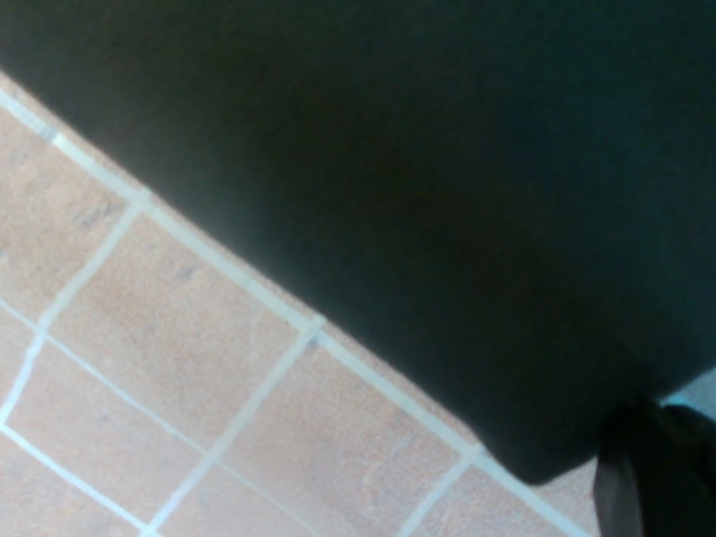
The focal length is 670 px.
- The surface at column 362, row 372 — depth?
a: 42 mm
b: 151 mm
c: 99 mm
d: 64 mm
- b
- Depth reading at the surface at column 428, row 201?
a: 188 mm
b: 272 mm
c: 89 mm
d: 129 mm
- d
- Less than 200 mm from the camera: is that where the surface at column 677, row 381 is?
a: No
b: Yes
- b
